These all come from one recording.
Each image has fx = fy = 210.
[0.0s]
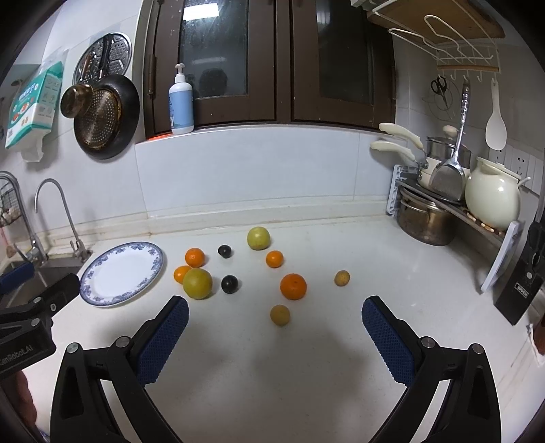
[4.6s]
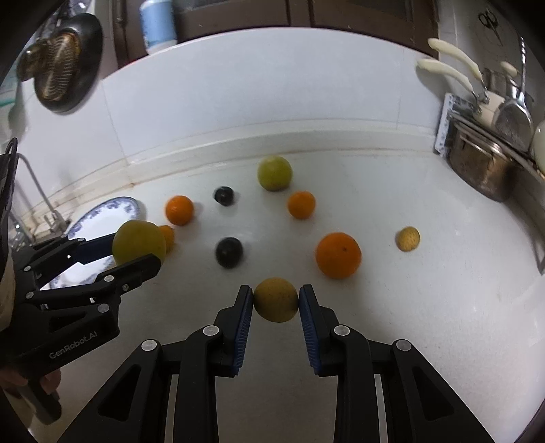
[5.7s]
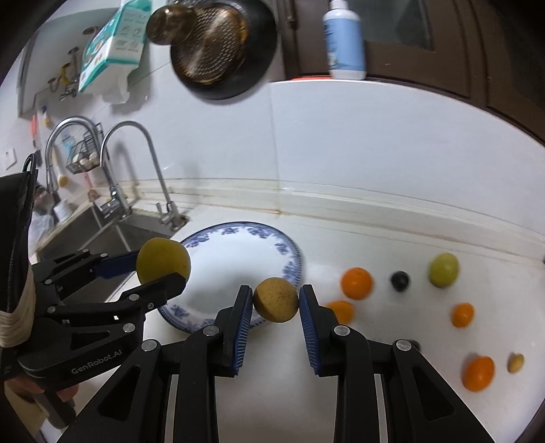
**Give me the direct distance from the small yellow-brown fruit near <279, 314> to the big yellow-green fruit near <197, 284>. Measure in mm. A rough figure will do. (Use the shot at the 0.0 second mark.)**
134

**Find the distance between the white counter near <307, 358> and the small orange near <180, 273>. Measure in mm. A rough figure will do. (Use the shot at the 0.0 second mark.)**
247

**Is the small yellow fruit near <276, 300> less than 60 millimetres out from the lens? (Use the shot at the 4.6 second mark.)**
no

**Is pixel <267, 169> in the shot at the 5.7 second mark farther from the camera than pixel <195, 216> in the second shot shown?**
yes

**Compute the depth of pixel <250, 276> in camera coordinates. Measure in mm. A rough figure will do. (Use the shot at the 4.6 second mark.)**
195

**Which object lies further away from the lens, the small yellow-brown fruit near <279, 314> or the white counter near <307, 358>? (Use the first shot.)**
small yellow-brown fruit

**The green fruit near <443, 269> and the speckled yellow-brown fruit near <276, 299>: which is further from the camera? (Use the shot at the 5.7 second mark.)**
green fruit

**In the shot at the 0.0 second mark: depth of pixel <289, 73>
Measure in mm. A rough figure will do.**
433

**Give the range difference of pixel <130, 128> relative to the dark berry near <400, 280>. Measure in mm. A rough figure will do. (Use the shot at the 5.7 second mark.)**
227

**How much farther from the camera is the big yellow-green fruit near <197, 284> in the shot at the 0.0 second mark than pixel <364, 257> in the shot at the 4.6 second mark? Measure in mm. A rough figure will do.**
104

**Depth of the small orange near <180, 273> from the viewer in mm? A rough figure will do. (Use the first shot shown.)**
336

